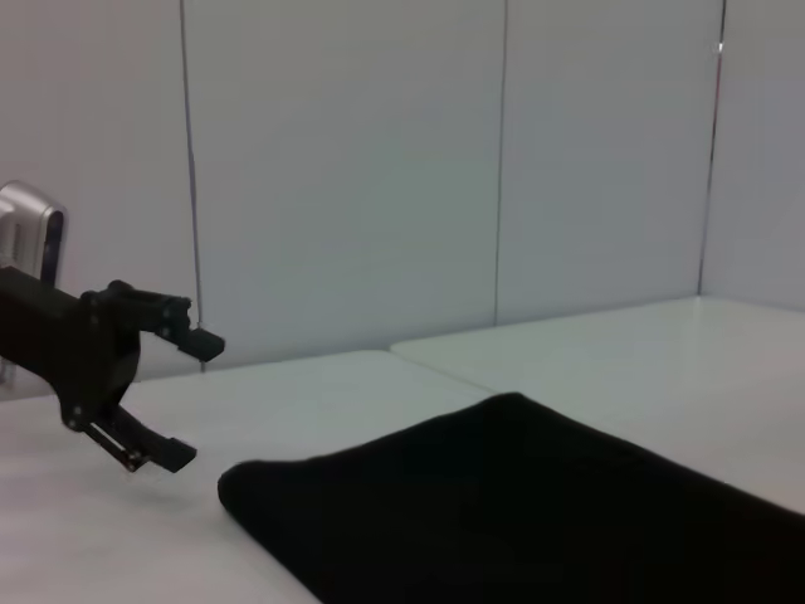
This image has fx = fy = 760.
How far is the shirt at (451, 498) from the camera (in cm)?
48.7
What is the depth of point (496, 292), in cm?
100.4
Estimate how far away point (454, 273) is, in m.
0.965
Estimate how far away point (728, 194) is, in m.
1.135
